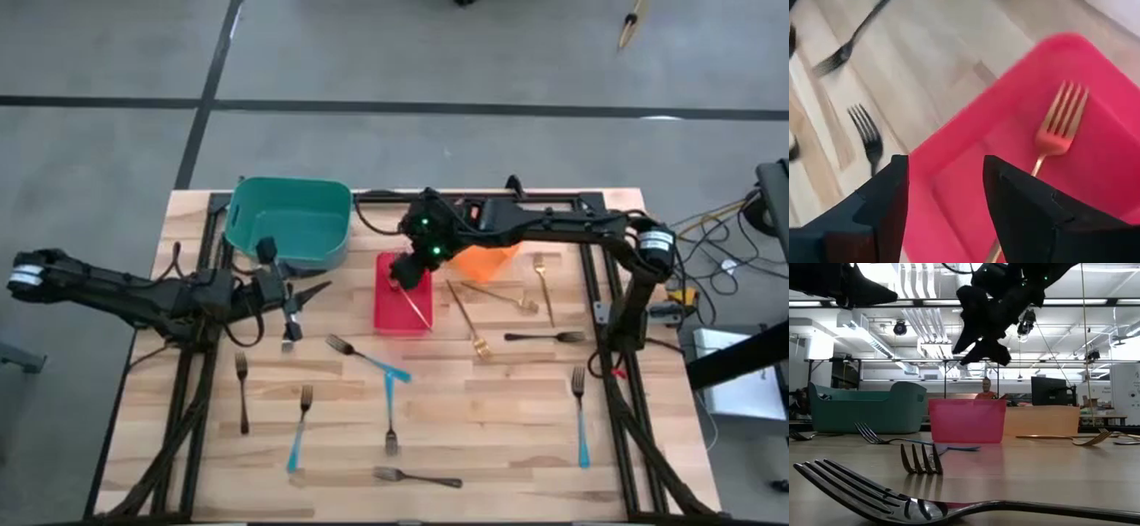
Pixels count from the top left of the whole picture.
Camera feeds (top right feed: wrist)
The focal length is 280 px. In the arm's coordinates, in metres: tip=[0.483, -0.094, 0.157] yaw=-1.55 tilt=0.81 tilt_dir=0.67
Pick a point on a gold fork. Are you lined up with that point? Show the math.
Gold fork: pixel (1049, 133)
Spot straight below the gripper: (1034, 183)
Error right in the picture ≈ 0.017 m
Error up in the picture ≈ 0.040 m
Picture right, in the arm's axes = (cos(yaw), sin(yaw)) = (cos(-1.55), sin(-1.55)) = (0.021, -1.000)
Picture up, in the arm's axes = (-sin(yaw), cos(yaw)) = (1.000, 0.021)
Move = error right * picture right + error up * picture up = 0.017 * (0.021, -1.000) + 0.040 * (1.000, 0.021) = (0.040, -0.016) m
Target = tip + move = (0.483, -0.094) + (0.040, -0.016) = (0.523, -0.110) m
Length of the move = sqrt(0.040^2 + (-0.016)^2) = 0.043 m
Lined up (within 0.02 m)? 0.043 >= 0.02, so no
